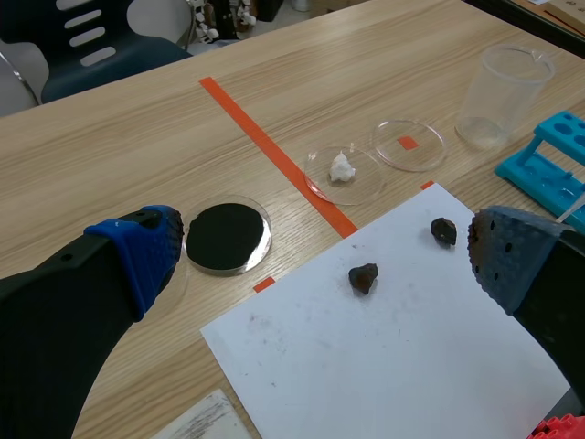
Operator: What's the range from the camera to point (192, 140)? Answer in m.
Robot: Its depth is about 0.439 meters.
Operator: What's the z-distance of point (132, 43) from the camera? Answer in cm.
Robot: Roughly 108.8 centimeters.
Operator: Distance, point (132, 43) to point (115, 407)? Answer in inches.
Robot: Roughly 44.7 inches in a straight line.
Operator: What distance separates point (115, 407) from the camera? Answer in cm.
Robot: 26.5 centimeters or so.
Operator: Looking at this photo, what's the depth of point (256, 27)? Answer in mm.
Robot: Somewhere near 2024 millimeters.
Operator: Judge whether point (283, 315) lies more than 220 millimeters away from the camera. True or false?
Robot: True.
